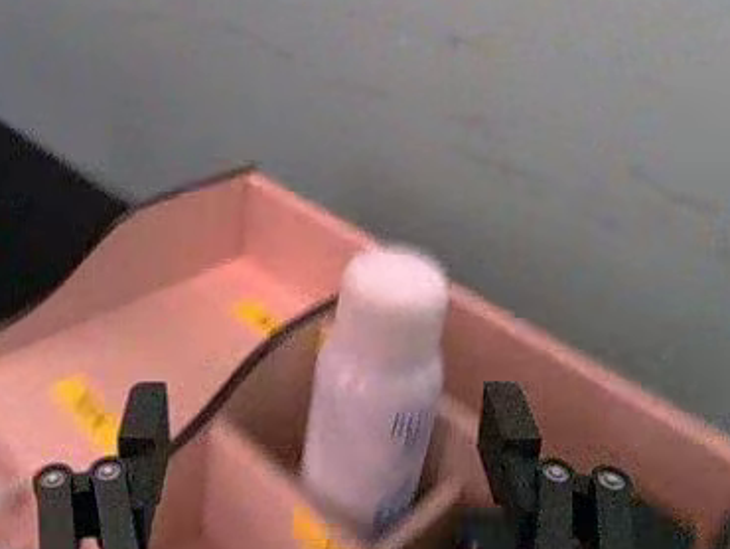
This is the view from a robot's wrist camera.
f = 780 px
Planning a pinch grasp: is the bottle @ column 373, row 380 narrower than the 9.9 cm finger gap?
(A) Yes
(B) No
(A) Yes
what length is the bottle @ column 373, row 380
(A) 22 cm
(B) 10 cm
(C) 47 cm
(D) 5 cm
(B) 10 cm
How far away does the bottle @ column 373, row 380 sit from the point where this was shot?
(A) 25 cm
(B) 47 cm
(A) 25 cm
